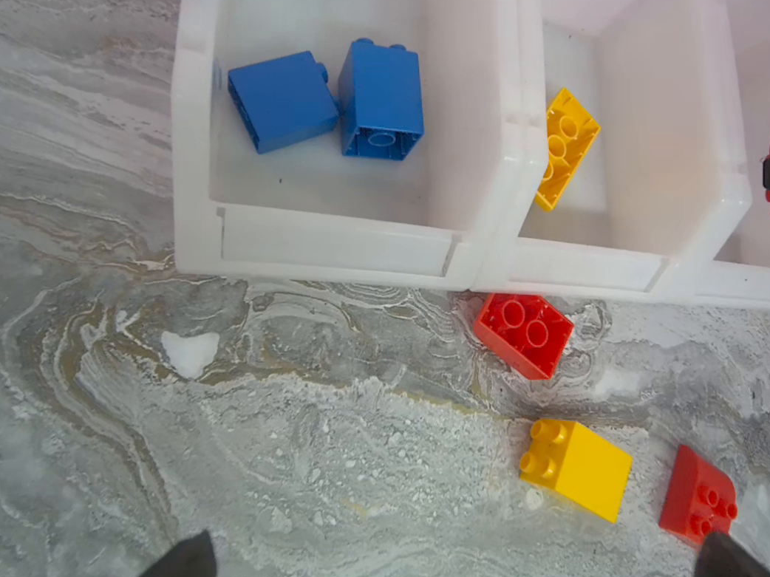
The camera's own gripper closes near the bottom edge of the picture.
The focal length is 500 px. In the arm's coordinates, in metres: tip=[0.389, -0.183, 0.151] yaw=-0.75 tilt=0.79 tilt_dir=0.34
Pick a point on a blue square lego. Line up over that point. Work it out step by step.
Blue square lego: pixel (280, 92)
Going straight down, the gripper lands at: (313, 469)
Gap right in the picture ≈ -0.026 m
Gap up in the picture ≈ 0.152 m
Picture right, in the arm's axes = (cos(yaw), sin(yaw)) = (cos(-0.75), sin(-0.75)) = (0.732, -0.682)
Picture up, in the arm's axes = (-sin(yaw), cos(yaw)) = (0.682, 0.732)
Move = gap right * picture right + gap up * picture up = -0.026 * (0.732, -0.682) + 0.152 * (0.682, 0.732) = (0.085, 0.129) m
New position = tip + move = (0.389, -0.183) + (0.085, 0.129) = (0.474, -0.054) m
Distance to move = sqrt(0.085^2 + 0.129^2) = 0.154 m
Already lined up (within 0.02 m)? 0.154 >= 0.02, so no
